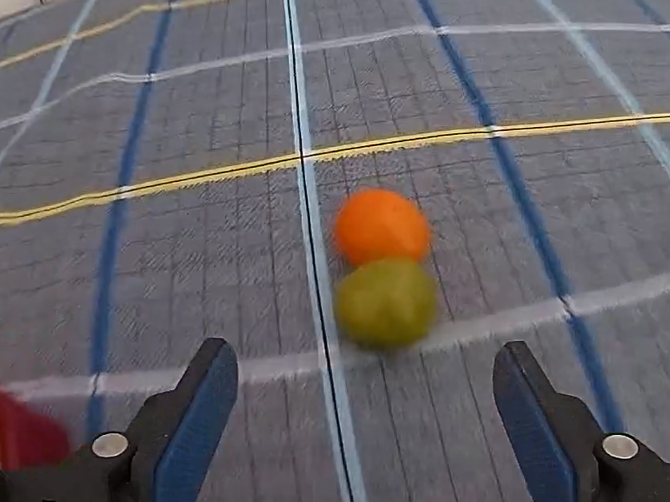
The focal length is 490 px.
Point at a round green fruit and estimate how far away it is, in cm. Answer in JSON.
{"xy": [385, 303], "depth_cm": 16.7}
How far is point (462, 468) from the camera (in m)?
0.16
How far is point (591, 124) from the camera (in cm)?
26.5
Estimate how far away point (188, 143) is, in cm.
26.7
